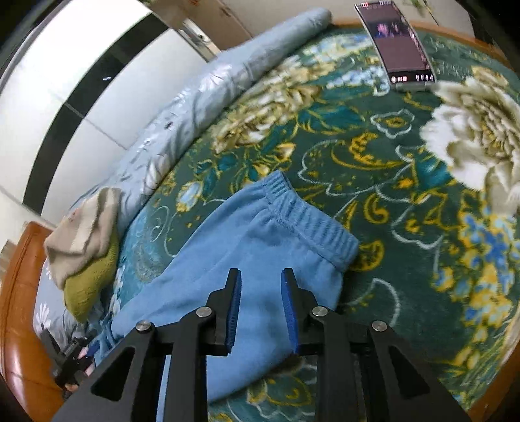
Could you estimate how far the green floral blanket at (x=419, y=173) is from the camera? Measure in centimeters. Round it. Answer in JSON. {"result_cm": 13}
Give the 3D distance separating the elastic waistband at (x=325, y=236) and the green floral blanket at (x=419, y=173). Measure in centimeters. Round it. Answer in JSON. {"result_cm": 11}
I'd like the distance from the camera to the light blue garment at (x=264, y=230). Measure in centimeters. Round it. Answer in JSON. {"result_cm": 18}
